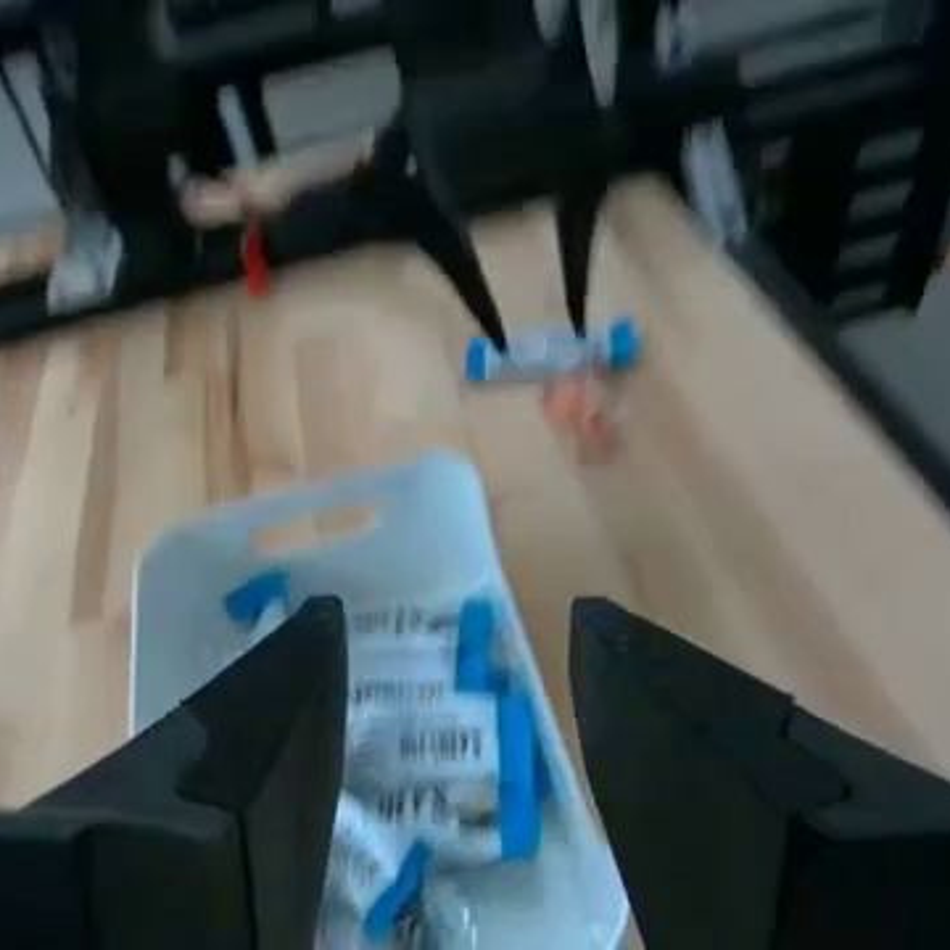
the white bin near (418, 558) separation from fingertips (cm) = 25.8
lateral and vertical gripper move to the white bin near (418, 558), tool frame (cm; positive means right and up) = [0.4, -10.0]
